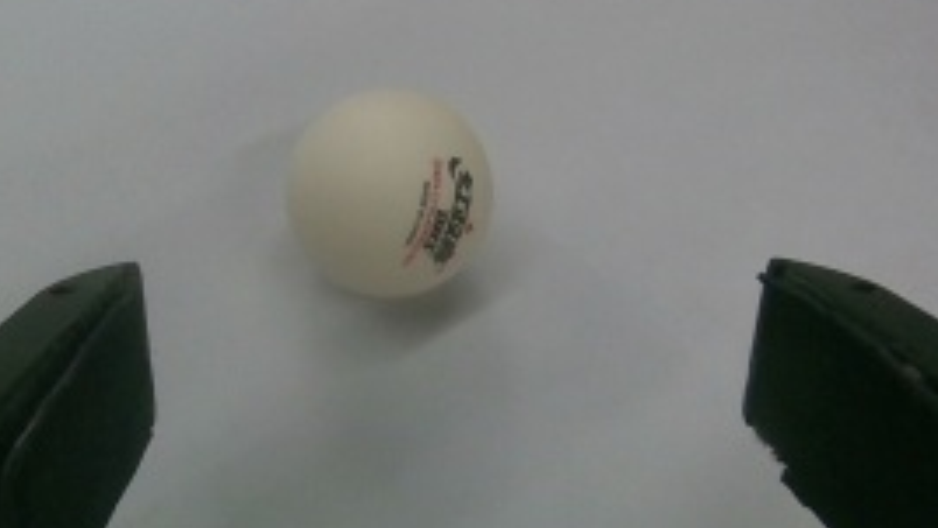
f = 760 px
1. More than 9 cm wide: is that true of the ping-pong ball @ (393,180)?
no
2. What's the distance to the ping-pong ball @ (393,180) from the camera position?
13.1 cm
